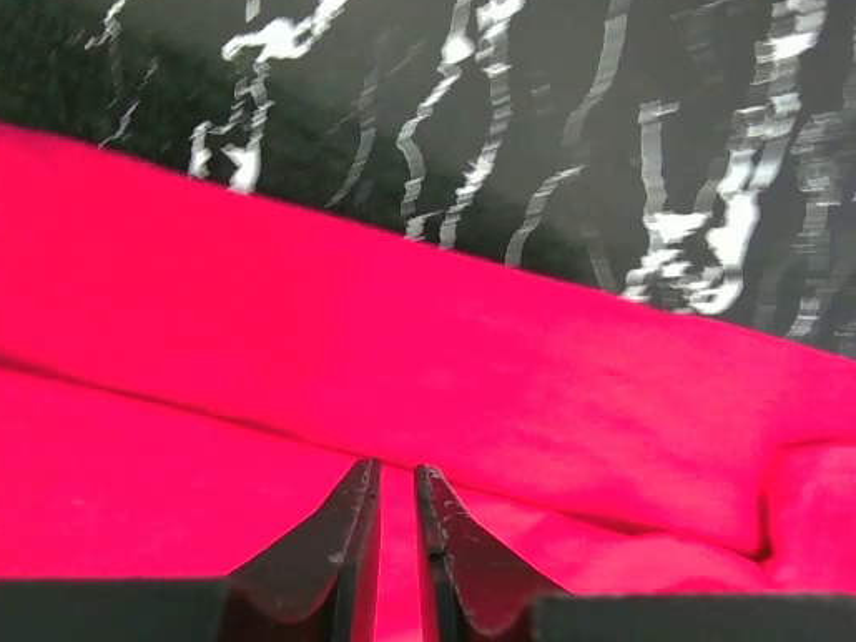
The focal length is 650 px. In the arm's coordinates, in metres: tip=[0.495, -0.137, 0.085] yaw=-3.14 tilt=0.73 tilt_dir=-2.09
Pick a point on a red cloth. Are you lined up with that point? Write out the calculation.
Red cloth: pixel (135, 363)
Spot straight below the gripper: (315, 406)
Offset right in the picture ≈ -0.053 m
Offset up in the picture ≈ 0.018 m
Picture right, in the arm's axes = (cos(yaw), sin(yaw)) = (cos(-3.14), sin(-3.14)) = (-1.000, -0.002)
Picture up, in the arm's axes = (-sin(yaw), cos(yaw)) = (0.002, -1.000)
Move = offset right × picture right + offset up × picture up = -0.053 × (-1.000, -0.002) + 0.018 × (0.002, -1.000) = (0.053, -0.018) m
New position = tip + move = (0.495, -0.137) + (0.053, -0.018) = (0.548, -0.155) m
Length of the move = √(0.053² + (-0.018)²) = 0.056 m
Lined up (within 0.02 m)? 0.056 ≥ 0.02, so no
